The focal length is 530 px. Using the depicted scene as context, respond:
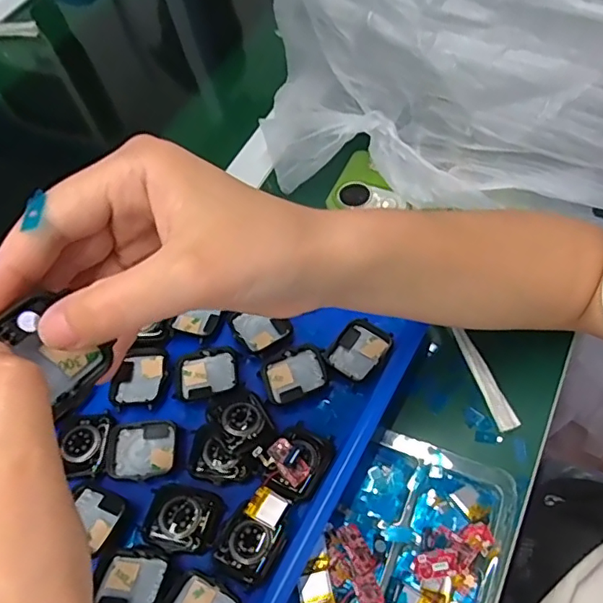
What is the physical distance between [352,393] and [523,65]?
0.885 ft

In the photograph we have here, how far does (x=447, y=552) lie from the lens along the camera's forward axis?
0.918 ft

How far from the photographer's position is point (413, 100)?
1.448ft

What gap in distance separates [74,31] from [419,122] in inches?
53.77

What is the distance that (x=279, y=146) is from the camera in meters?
0.477

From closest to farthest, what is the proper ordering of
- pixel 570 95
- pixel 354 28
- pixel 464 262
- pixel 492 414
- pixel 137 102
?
1. pixel 464 262
2. pixel 492 414
3. pixel 570 95
4. pixel 354 28
5. pixel 137 102

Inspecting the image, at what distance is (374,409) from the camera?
344mm

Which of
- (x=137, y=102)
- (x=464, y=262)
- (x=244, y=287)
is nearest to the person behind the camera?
(x=244, y=287)

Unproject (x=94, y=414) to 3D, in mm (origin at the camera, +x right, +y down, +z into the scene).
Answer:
(-134, 75, 358)

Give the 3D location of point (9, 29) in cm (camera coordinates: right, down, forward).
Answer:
(-32.6, -30.5, 67.6)

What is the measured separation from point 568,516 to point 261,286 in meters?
0.362

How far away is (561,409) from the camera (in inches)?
28.24

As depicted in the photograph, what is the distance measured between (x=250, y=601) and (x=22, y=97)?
2.206 meters

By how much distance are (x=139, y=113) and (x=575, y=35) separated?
1.547 metres

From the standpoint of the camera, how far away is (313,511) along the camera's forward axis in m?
0.308

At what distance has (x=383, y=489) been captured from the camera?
0.322 meters

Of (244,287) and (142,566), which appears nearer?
(244,287)

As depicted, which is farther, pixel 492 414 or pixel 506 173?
pixel 506 173

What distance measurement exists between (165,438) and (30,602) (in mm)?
218

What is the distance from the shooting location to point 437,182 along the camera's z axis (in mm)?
390

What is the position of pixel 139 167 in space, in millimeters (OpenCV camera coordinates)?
(-56, -46, 199)

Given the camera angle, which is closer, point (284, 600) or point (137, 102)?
point (284, 600)

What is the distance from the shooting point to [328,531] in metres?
0.304
